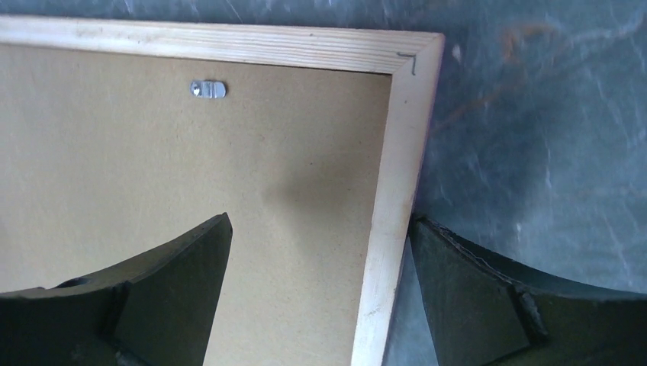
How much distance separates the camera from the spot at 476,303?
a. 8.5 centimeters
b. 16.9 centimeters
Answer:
a
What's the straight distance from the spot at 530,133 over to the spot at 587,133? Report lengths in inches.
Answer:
0.7 inches
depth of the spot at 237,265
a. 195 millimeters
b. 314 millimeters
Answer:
a
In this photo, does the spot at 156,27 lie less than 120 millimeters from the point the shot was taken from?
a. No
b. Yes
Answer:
a
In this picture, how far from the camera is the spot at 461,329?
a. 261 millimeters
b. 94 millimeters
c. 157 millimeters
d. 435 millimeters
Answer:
b
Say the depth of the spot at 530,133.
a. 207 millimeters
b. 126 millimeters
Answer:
b
